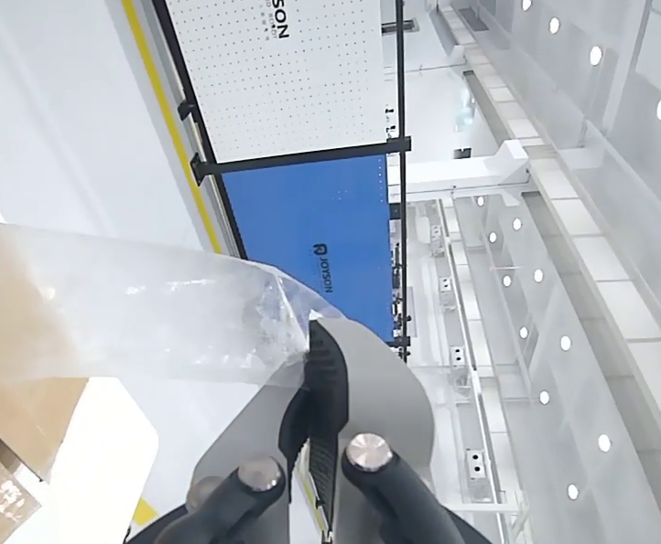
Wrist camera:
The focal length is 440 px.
Which one is more distant from the lens: point [35, 126] or point [196, 143]? Tell me briefly.
The farther one is point [196, 143].
Under 400 centimeters from the camera, point [171, 98]?
yes
How far is point [494, 485] from where the picture was taken? Round it. Tell me briefly.
Somewhere near 593 centimeters.
distance from camera to point [94, 487]? Round it. Tell me briefly.
Its depth is about 57 centimeters.
Compute the depth of point [330, 112] in camera coordinates. Round it. Tell me briefly.
The camera is 236 centimeters from point [330, 112].
What's the camera's distance to point [318, 142]? Round it. Tell me briefly.
Its depth is about 246 centimeters.
Distance between point [196, 143] and point [494, 485] please
Round it. Tell me briefly.
My estimate is 594 centimeters.
